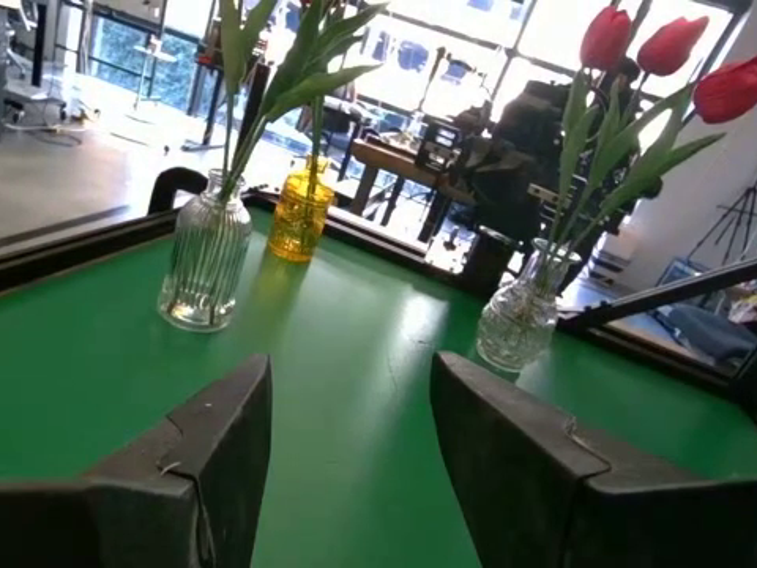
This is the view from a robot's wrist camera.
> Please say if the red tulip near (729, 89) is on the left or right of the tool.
right
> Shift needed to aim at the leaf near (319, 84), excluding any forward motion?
left: 0.1 cm, then up: 6.9 cm
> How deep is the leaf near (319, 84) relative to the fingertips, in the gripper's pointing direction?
approximately 31.2 cm
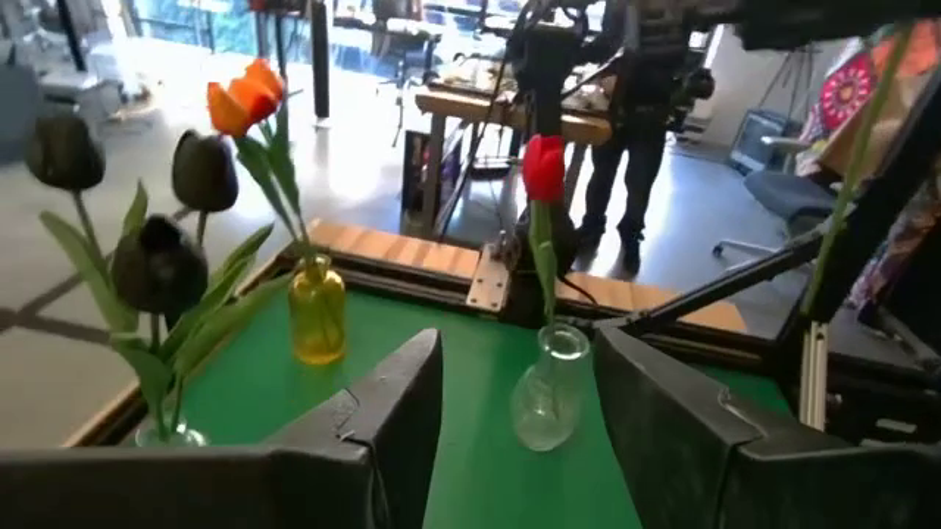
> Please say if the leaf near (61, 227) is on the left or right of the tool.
left
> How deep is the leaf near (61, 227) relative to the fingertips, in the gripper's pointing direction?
approximately 17.3 cm
